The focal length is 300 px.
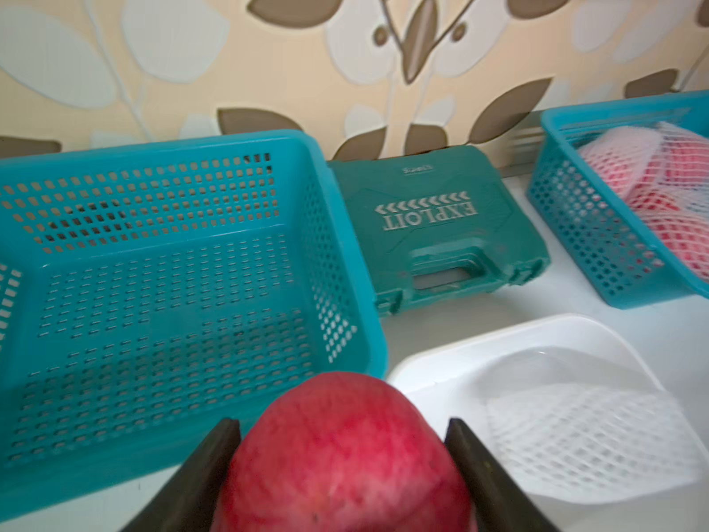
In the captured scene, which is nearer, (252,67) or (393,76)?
(252,67)

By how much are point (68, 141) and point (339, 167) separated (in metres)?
0.274

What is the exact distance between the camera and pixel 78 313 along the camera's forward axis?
0.955 ft

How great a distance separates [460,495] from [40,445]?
342 millimetres

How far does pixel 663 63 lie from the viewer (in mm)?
434

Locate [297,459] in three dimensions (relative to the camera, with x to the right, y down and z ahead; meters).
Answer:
(-0.013, 0.042, 0.068)

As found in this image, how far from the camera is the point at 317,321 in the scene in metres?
0.307

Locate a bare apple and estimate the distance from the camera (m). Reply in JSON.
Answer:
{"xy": [333, 470], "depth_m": 0.066}

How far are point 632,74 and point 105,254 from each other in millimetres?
721

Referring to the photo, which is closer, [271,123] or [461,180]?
[271,123]

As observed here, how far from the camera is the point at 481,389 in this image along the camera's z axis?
0.302 m

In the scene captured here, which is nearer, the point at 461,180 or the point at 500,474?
the point at 500,474

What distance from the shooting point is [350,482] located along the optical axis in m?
0.065

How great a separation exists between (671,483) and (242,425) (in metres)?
0.339

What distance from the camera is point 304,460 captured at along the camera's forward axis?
0.068 metres

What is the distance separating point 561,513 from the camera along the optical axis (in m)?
0.262

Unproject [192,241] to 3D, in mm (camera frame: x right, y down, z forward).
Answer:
(-194, -28, 348)

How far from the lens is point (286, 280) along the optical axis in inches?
13.26
